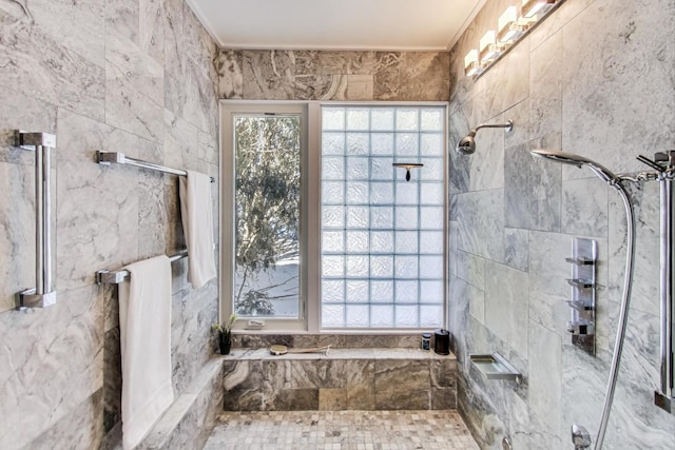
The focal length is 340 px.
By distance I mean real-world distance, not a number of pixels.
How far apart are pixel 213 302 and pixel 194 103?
1274 millimetres

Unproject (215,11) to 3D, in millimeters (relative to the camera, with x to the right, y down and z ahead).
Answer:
(-691, -1215, 1952)

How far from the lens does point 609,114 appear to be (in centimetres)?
101

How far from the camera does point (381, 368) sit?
2242 mm

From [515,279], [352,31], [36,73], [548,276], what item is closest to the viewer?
[36,73]

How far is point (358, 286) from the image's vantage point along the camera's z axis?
246cm

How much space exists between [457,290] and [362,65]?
165 cm

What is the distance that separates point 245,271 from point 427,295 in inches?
51.9

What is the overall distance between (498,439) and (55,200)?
2057mm

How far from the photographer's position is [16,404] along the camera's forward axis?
858 mm

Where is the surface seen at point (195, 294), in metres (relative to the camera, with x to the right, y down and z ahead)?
(-0.83, 0.41, 2.02)

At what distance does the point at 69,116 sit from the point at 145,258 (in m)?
0.62

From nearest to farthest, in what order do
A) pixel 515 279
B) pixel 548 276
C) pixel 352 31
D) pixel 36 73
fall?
pixel 36 73, pixel 548 276, pixel 515 279, pixel 352 31

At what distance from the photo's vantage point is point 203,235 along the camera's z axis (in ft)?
5.99

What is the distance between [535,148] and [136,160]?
5.02 feet

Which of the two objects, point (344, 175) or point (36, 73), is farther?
point (344, 175)

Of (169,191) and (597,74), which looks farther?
(169,191)

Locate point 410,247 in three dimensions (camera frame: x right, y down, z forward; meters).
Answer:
(0.52, 0.16, 2.45)

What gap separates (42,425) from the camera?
0.94m

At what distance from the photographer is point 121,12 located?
128 centimetres

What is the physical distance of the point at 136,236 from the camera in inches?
54.6

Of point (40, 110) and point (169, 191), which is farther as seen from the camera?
point (169, 191)

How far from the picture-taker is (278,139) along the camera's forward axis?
2.46 meters
